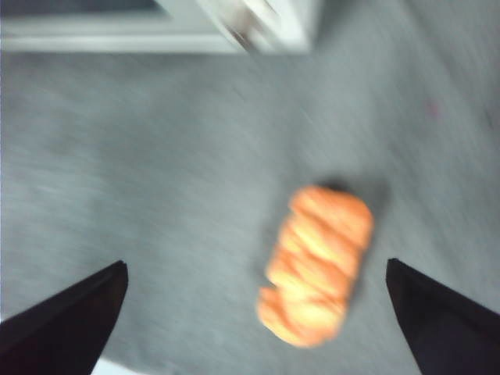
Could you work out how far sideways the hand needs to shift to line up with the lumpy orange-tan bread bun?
45 mm right.
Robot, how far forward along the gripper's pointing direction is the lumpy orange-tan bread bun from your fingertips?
106 mm.
